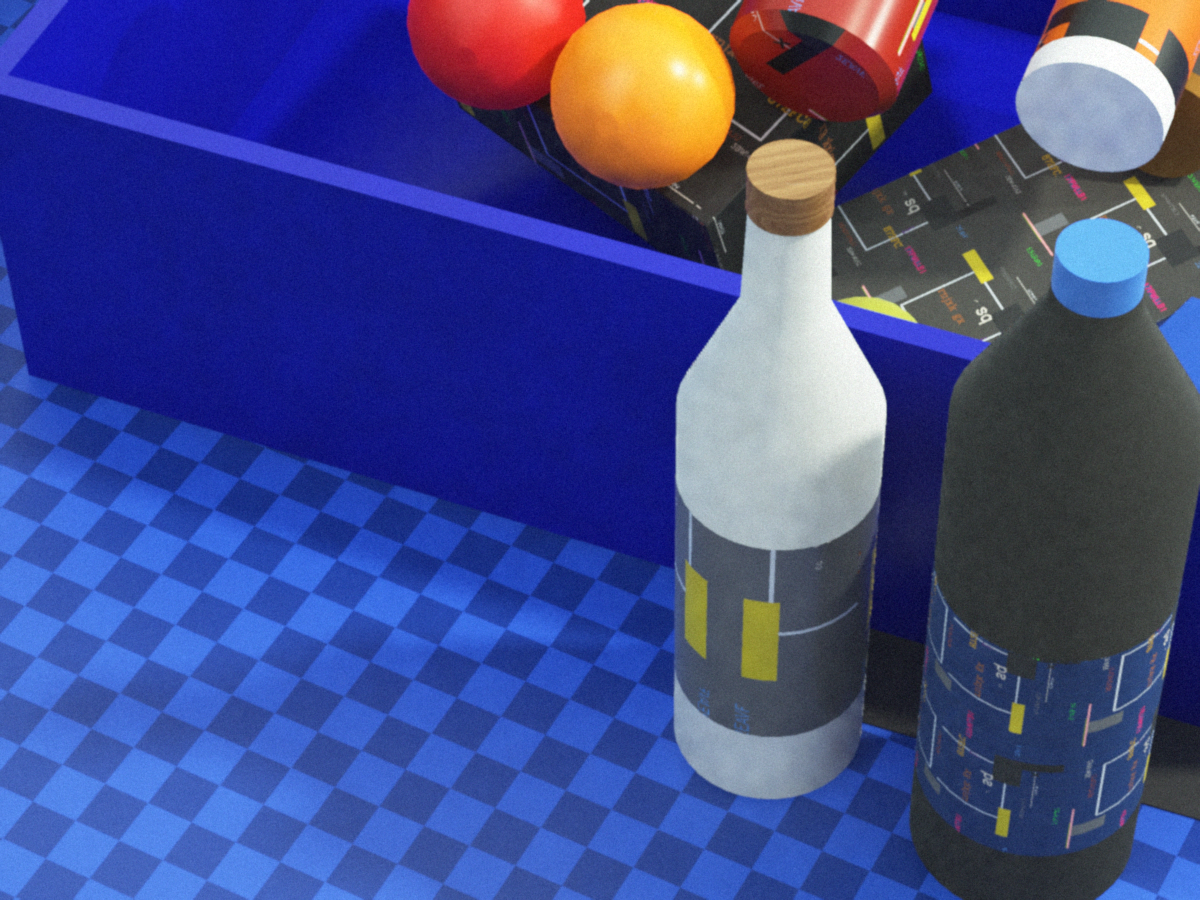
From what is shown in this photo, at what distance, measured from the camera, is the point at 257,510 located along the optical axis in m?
1.38

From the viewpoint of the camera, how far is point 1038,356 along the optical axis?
105.0 centimetres

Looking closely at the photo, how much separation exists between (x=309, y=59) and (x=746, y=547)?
1.683ft

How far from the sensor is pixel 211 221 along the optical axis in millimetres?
1310

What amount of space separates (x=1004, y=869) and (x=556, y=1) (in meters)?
0.42

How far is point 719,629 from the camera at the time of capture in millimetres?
1202

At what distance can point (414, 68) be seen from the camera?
61.82 inches

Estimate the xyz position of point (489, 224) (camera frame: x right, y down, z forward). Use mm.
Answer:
(-43, -88, 1249)

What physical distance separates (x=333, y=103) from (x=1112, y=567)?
59.9cm

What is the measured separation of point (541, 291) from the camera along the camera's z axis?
1261 millimetres

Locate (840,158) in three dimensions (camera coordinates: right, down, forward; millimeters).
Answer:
(107, -130, 1423)

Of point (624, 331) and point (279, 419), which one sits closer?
point (624, 331)

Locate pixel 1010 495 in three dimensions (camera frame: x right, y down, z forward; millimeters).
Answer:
(137, 15, 1064)

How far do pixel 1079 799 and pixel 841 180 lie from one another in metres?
0.37

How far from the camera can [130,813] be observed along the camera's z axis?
4.161 feet

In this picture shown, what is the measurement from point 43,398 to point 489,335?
24.4cm

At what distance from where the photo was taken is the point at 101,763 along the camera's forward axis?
128.6 cm

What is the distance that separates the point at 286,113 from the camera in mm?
1549

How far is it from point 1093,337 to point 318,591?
0.43 meters

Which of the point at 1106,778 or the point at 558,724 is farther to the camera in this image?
the point at 558,724

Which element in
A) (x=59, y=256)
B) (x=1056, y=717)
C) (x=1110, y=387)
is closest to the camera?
(x=1110, y=387)

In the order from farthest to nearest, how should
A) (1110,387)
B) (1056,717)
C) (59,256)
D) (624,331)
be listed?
(59,256)
(624,331)
(1056,717)
(1110,387)
